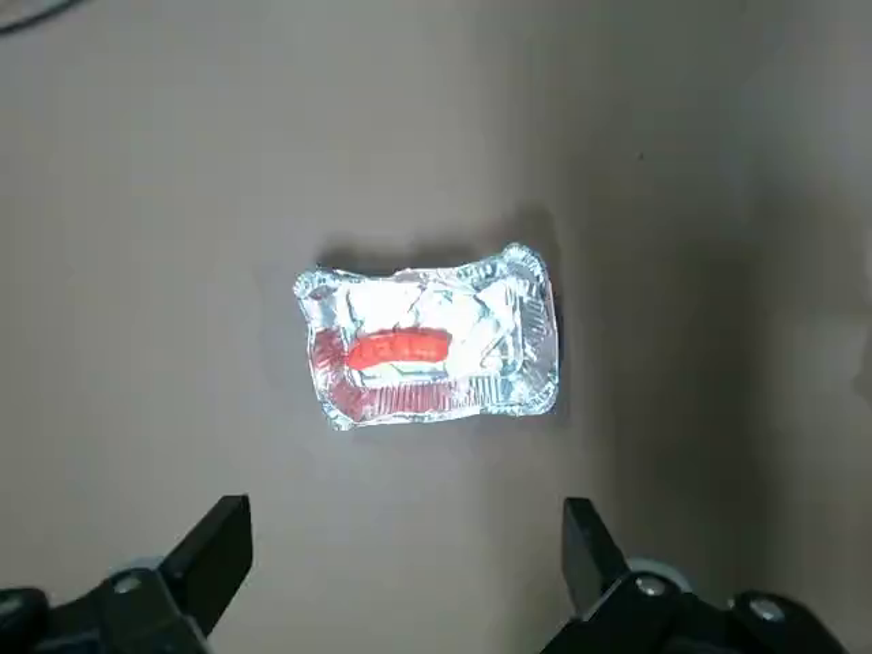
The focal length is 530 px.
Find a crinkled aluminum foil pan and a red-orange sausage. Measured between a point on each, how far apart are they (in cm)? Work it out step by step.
Crinkled aluminum foil pan: pixel (530, 301), depth ≈ 48.4 cm
Red-orange sausage: pixel (398, 349), depth ≈ 51.0 cm
Gap across the image ≈ 13.0 cm
Depth gap = 51.0 − 48.4 = 2.6 cm
Distance = √(gap across the image² + depth gap²) = √(13.0² + 2.6²) = 13.3 cm
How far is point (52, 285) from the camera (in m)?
0.521
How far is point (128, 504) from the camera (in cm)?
57.6
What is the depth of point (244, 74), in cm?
47.0
